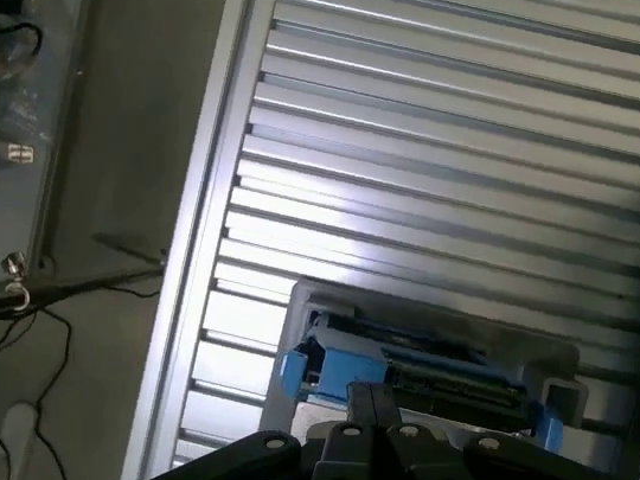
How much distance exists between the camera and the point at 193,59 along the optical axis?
1.178 metres

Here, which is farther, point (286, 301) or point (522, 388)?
point (286, 301)

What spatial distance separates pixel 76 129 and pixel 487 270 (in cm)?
117.2

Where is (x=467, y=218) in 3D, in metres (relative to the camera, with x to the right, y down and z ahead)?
(0.109, -0.016, 0.340)

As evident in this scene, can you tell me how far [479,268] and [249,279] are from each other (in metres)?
0.171

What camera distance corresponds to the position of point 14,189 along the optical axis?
1.055 m

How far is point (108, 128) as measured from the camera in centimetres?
119.2

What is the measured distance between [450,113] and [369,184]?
79 millimetres

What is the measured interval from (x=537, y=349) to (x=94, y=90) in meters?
1.213

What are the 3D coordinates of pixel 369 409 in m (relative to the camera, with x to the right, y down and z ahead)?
(0.013, 0.046, 0.125)

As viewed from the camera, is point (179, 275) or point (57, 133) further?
point (57, 133)

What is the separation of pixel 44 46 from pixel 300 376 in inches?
45.64

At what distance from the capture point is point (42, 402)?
1211 mm

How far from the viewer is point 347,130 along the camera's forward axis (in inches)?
13.71

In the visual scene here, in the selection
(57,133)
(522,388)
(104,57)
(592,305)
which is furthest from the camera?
(104,57)

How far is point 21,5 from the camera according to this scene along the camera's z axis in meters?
1.058

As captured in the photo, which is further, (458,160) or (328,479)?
(458,160)

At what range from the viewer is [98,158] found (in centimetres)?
119.5

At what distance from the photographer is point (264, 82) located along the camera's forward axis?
1.177 ft

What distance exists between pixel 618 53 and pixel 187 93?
1.032 meters

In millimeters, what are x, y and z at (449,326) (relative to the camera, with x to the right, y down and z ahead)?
(96, 64, 340)

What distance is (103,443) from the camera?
1.195 metres

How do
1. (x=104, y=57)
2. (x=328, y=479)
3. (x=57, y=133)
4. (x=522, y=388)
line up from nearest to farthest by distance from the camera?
(x=328, y=479), (x=522, y=388), (x=57, y=133), (x=104, y=57)
